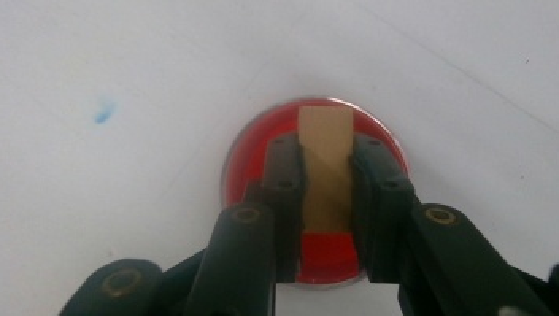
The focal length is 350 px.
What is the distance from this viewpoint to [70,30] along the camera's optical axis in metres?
0.17

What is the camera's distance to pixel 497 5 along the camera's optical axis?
173 mm

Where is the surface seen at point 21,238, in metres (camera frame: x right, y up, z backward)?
(-0.112, -0.035, -0.155)

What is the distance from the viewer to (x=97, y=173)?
0.16 meters

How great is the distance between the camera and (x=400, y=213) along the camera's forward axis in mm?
76

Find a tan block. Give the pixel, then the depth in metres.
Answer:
(326, 165), 0.099 metres

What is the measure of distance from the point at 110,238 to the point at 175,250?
29 mm

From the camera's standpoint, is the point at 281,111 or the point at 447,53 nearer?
the point at 281,111

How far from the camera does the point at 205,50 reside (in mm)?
169

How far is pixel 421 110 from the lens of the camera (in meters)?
0.16

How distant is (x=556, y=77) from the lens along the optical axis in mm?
166

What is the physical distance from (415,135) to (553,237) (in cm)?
7.8

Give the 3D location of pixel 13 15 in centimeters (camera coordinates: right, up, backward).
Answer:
(-13.0, 7.0, -17.3)

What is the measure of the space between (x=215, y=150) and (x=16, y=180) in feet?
0.29

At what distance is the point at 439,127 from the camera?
16.2cm

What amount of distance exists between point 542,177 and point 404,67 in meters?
0.08

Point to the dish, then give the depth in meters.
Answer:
(327, 259), 0.138 meters

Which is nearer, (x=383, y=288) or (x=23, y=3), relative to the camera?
(x=383, y=288)
